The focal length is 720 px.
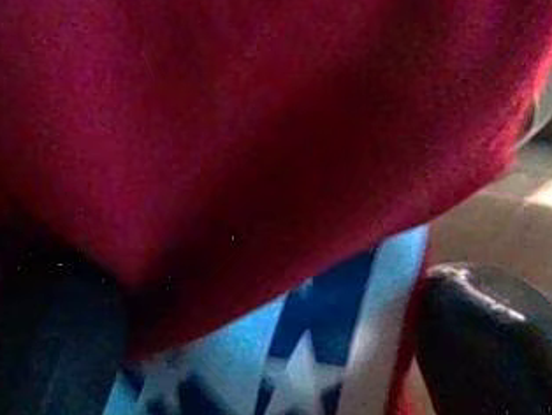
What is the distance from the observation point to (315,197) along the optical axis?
0.269ft

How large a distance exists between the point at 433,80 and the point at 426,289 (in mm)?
30

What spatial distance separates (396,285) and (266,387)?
0.021m

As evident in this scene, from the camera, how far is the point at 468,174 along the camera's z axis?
0.085m

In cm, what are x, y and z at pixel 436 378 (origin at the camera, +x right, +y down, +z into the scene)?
(2.0, 2.2, 9.2)

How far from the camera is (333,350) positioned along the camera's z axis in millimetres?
94

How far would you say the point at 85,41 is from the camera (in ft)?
0.213

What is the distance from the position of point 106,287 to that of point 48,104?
0.027 meters

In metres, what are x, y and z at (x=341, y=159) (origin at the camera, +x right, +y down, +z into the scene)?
(0.007, -0.005, 0.079)

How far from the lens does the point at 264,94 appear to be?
7.5 cm

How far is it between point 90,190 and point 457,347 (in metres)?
0.046

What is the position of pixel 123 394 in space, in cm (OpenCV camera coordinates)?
(-2.1, 2.6, 9.7)

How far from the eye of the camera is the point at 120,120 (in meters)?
0.071

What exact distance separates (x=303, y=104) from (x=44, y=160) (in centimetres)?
2.7

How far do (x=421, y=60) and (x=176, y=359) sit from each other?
5.0 centimetres

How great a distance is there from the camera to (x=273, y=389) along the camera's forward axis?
3.69 inches

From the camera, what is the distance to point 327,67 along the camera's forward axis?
0.245 feet

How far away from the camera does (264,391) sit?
0.094 meters

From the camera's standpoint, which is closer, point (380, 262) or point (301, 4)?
point (301, 4)
